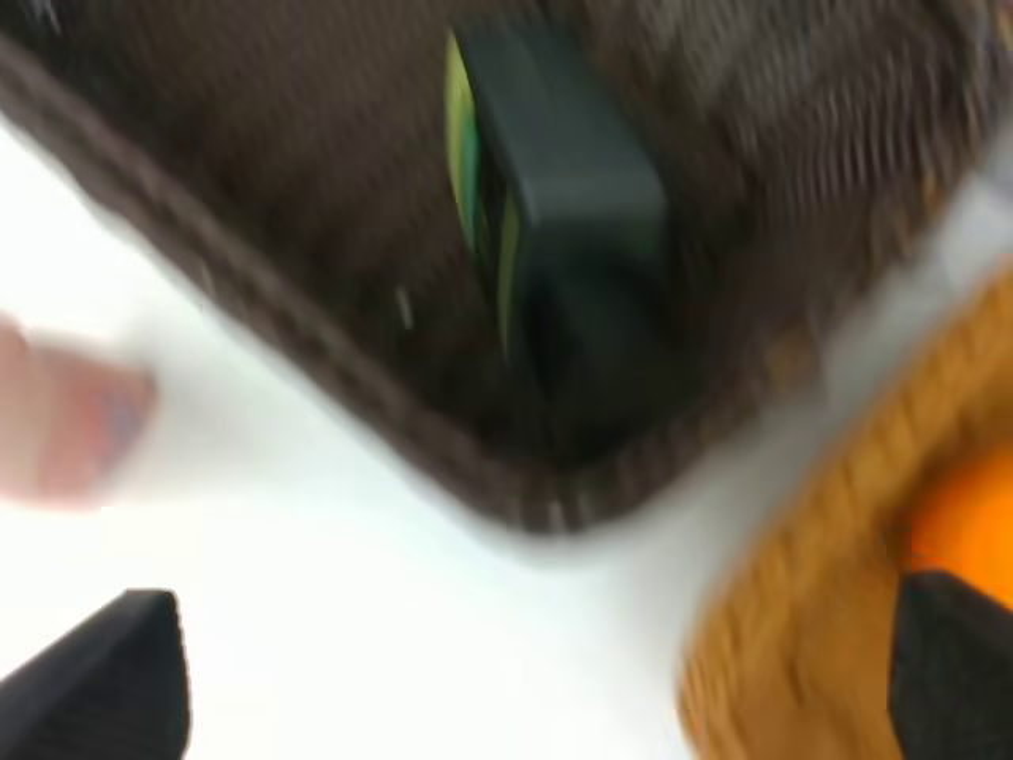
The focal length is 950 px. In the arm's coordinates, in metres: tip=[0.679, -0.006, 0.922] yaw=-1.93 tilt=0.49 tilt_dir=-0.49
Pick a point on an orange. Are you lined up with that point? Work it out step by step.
Orange: at (961, 521)
Going straight down, the gripper lands at: (479, 538)
Gap right in the picture ≈ 0.123 m
Gap up in the picture ≈ 0.008 m
Picture right, in the arm's axes = (cos(yaw), sin(yaw)) = (cos(-1.93), sin(-1.93)) = (-0.352, -0.936)
Picture up, in the arm's axes = (-sin(yaw), cos(yaw)) = (0.936, -0.352)
Move = gap right × picture right + gap up × picture up = 0.123 × (-0.352, -0.936) + 0.008 × (0.936, -0.352) = (-0.036, -0.118) m
Goal = tip + move = (0.679, -0.006) + (-0.036, -0.118) = (0.643, -0.124) m
Length of the move = √((-0.036)² + (-0.118)²) = 0.123 m
Lined up (within 0.02 m)? 0.123 ≥ 0.02, so no
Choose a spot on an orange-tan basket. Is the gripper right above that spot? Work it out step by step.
Orange-tan basket: at (785, 680)
Going straight down, the gripper lands at: (479, 538)
Gap right in the picture ≈ 0.091 m
Gap up in the picture ≈ -0.042 m
Picture right, in the arm's axes = (cos(yaw), sin(yaw)) = (cos(-1.93), sin(-1.93)) = (-0.352, -0.936)
Picture up, in the arm's axes = (-sin(yaw), cos(yaw)) = (0.936, -0.352)
Move = gap right × picture right + gap up × picture up = 0.091 × (-0.352, -0.936) + (-0.042) × (0.936, -0.352) = (-0.071, -0.070) m
Goal = tip + move = (0.679, -0.006) + (-0.071, -0.070) = (0.608, -0.076) m
Length of the move = √((-0.071)² + (-0.070)²) = 0.100 m
Lined up (within 0.02 m)? 0.100 ≥ 0.02, so no
